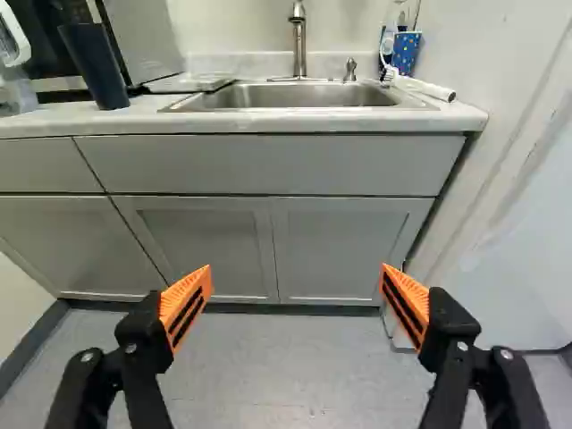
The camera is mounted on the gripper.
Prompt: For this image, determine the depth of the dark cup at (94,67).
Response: 44.4 cm

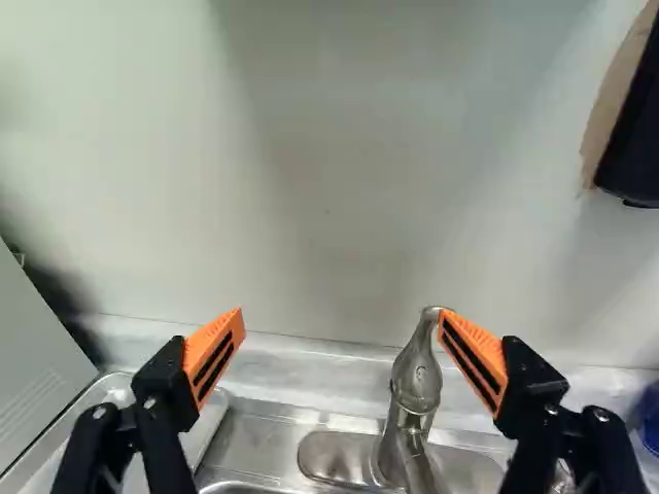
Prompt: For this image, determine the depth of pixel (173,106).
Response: 23.2 cm

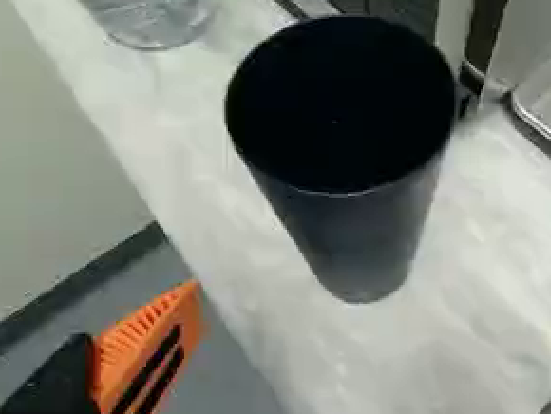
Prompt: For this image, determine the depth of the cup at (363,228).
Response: 17.5 cm

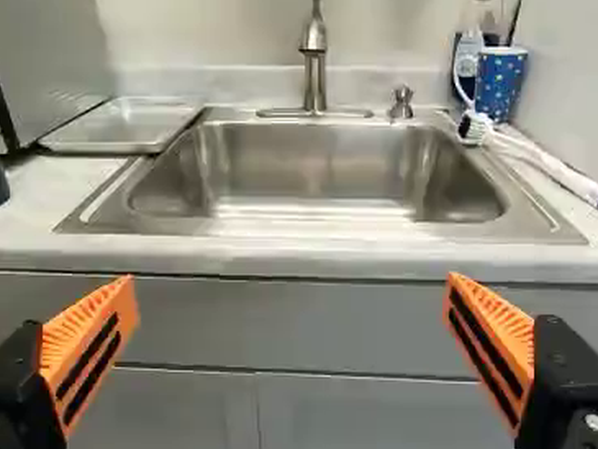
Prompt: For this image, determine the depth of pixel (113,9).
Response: 84.2 cm

